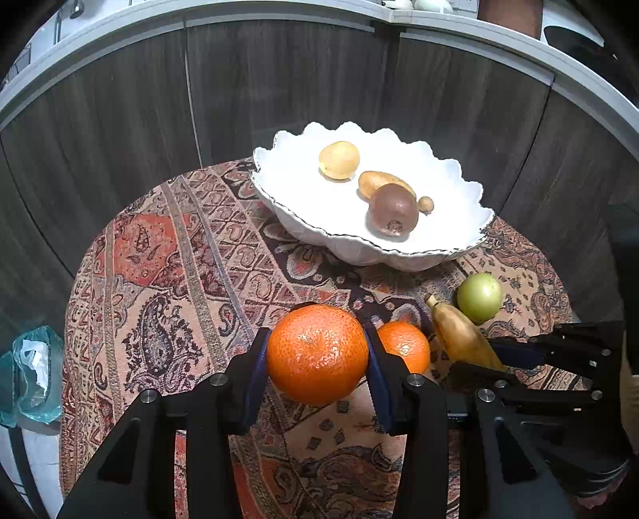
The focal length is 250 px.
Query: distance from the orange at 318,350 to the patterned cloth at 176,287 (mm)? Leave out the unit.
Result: 181
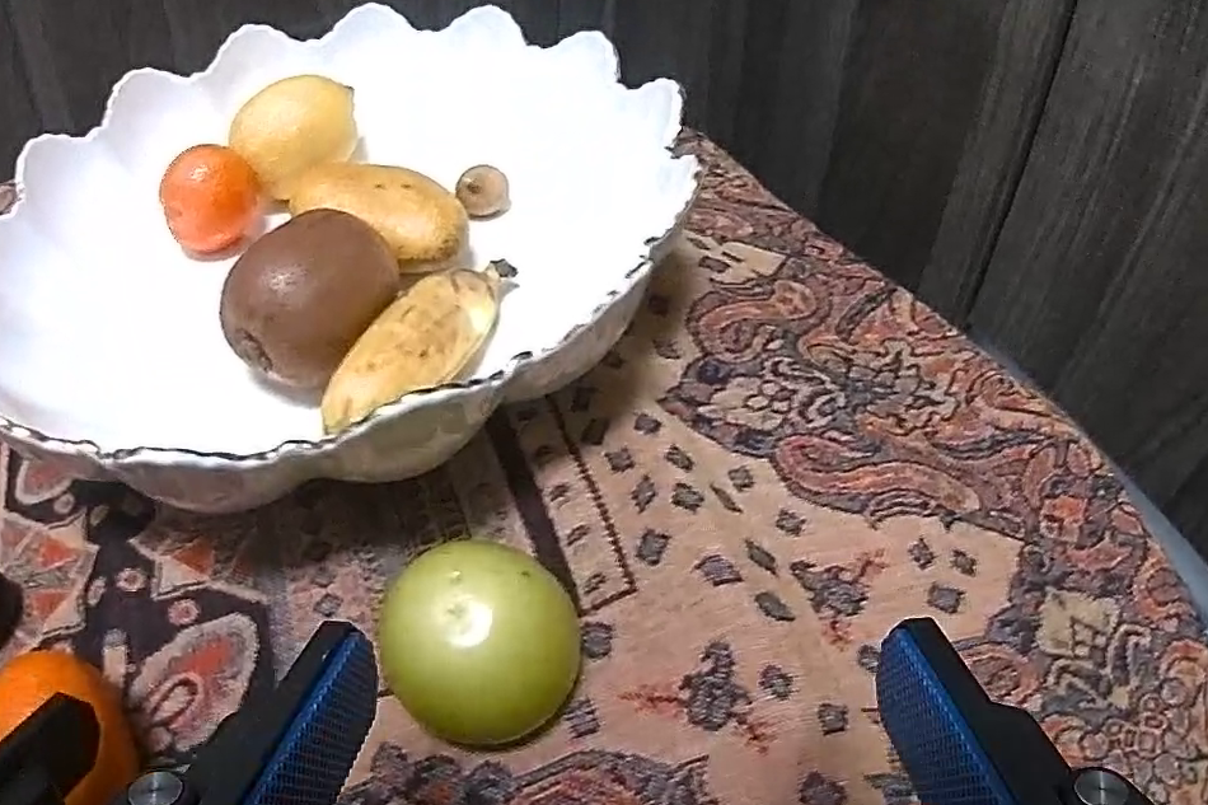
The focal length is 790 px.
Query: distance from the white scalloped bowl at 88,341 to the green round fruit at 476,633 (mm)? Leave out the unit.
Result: 208
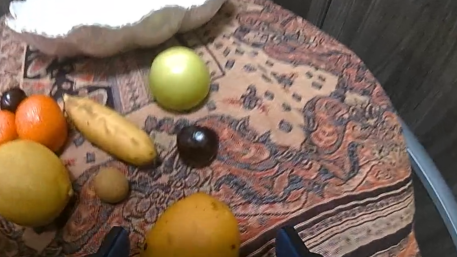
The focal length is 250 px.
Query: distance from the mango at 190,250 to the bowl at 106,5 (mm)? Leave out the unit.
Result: 337
